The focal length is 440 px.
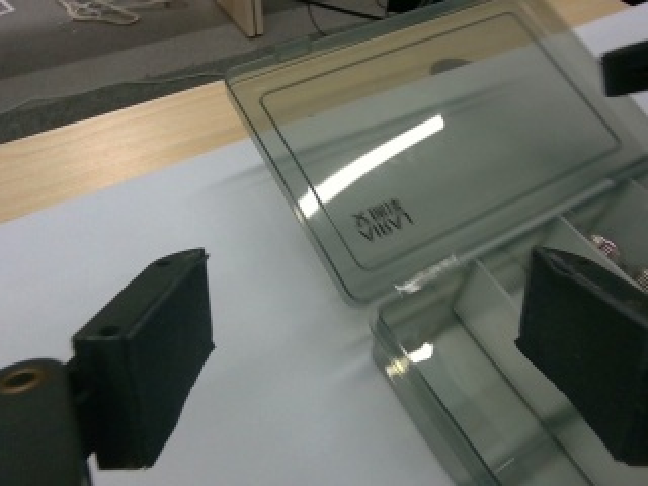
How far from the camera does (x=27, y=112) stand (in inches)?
51.91

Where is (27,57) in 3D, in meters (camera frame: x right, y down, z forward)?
(-1.000, -0.626, 1.490)

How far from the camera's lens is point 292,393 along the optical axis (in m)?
0.183

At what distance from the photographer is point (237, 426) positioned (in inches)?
6.86

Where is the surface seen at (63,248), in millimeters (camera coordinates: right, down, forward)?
(-131, 3, 222)

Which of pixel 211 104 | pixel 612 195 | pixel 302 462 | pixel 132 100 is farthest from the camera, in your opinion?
pixel 132 100

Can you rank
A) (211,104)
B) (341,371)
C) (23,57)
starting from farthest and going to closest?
(23,57)
(211,104)
(341,371)

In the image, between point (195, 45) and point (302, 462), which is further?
point (195, 45)

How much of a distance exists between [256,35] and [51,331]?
5.358 feet

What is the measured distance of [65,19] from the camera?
1648mm

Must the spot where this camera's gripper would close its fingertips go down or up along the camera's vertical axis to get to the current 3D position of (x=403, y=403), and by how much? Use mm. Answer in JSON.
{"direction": "down", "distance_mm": 58}

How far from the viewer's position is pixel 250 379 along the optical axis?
0.609 feet

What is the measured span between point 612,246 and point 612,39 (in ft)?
0.792

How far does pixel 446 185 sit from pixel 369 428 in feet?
0.405

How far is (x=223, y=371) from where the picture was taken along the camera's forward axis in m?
0.187

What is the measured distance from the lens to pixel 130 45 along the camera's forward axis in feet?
5.115

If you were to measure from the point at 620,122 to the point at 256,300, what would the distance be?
0.743 ft

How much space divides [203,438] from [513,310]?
129 millimetres

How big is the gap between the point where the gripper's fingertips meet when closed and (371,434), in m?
0.091

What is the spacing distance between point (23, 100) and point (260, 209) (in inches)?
58.30

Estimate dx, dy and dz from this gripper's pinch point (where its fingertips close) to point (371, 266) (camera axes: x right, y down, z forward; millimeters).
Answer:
(9, 3, 79)

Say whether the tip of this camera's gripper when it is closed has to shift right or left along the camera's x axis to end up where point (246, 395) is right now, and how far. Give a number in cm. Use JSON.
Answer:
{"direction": "left", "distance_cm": 4.4}

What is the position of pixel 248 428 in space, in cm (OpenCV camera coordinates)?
(-3.0, 7.3, 17.4)

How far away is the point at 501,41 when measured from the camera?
0.836 feet

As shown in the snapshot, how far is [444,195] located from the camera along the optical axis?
0.222m

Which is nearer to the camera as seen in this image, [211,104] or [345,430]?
[345,430]

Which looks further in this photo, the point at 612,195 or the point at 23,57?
the point at 23,57
